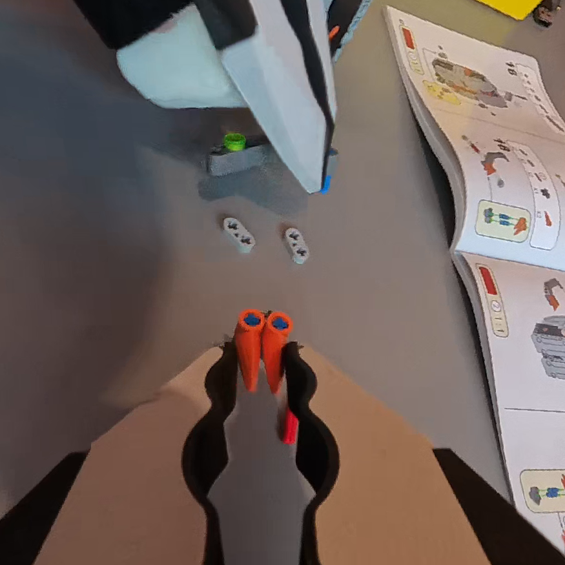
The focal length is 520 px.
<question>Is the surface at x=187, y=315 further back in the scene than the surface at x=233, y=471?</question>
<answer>yep</answer>
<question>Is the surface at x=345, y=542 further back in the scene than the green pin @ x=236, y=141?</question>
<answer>nope</answer>
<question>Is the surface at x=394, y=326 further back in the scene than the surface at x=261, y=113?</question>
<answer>yep</answer>
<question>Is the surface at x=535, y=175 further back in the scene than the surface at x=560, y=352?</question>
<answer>yep</answer>
